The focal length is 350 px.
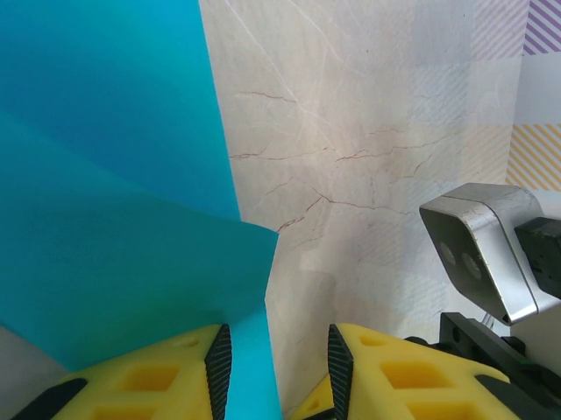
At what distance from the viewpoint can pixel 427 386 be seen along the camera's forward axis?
0.07 m

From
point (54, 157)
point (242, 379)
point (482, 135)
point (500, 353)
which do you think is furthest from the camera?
point (482, 135)

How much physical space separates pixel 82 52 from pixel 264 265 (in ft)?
0.24

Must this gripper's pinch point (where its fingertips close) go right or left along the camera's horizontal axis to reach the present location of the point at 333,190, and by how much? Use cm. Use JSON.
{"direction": "right", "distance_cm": 2.1}

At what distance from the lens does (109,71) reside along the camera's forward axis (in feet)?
0.21

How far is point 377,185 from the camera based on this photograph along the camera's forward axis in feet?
0.52

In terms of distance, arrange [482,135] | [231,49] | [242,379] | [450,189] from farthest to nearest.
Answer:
1. [482,135]
2. [450,189]
3. [242,379]
4. [231,49]

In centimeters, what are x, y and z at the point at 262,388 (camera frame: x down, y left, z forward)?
(6.0, 0.4, 11.6)

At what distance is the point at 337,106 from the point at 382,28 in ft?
0.15

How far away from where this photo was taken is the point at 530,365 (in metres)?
0.12

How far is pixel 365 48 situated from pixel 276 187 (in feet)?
0.23

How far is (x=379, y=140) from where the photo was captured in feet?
0.51

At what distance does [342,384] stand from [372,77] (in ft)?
0.39

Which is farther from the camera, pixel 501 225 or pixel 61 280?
pixel 501 225

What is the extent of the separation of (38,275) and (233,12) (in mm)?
73

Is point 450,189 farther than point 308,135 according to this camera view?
Yes

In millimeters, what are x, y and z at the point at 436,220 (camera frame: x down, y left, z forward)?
(4, -64, 136)

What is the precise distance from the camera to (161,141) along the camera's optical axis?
0.08 meters

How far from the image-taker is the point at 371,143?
15.0 centimetres

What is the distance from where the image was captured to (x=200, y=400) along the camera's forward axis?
62 mm

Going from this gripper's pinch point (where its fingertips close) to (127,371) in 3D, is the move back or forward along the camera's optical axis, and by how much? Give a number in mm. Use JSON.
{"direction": "back", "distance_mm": 26}

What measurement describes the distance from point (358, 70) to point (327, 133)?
3.1 centimetres

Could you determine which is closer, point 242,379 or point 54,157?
point 54,157

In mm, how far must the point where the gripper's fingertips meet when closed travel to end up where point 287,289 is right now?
28

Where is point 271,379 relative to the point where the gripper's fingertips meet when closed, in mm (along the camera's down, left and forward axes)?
(23, 2, 26)

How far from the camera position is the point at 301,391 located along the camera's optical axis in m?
0.14

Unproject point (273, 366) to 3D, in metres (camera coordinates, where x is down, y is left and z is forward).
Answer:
(0.055, 0.001, 0.121)
